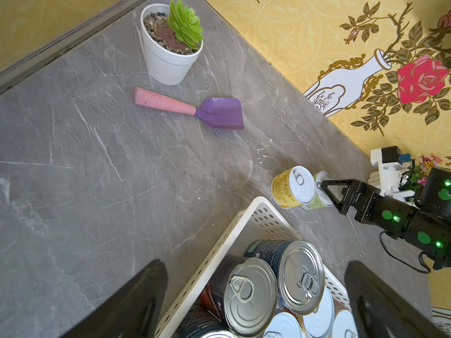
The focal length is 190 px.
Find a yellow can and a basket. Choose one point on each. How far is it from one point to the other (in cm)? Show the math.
Yellow can: pixel (293, 184), depth ≈ 37.5 cm
Basket: pixel (258, 222), depth ≈ 35.2 cm
Gap across the image ≈ 9.5 cm
Depth gap = 37.5 - 35.2 = 2.3 cm
Total distance = √(gap across the image² + depth gap²) = √(9.5² + 2.3²) = 9.8 cm
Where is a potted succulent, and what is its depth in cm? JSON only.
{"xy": [171, 29], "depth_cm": 29.7}
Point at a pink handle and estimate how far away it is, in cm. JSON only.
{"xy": [145, 97], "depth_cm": 30.2}
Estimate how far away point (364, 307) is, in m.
0.08
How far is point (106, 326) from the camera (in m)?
0.06
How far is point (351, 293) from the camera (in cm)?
8.9
